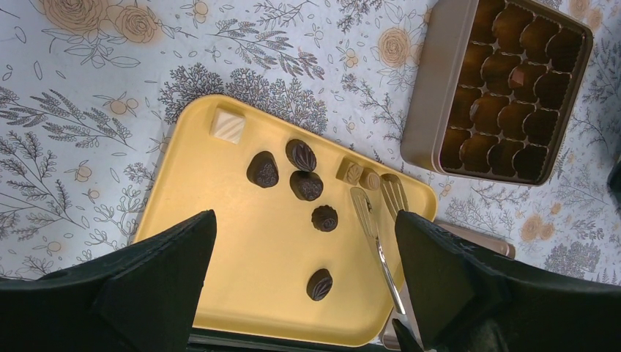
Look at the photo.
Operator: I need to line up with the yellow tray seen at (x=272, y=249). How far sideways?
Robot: Left 3.9 centimetres.
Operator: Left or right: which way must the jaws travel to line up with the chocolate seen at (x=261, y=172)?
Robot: Left.
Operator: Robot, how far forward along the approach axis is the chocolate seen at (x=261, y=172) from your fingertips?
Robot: 11.2 centimetres.
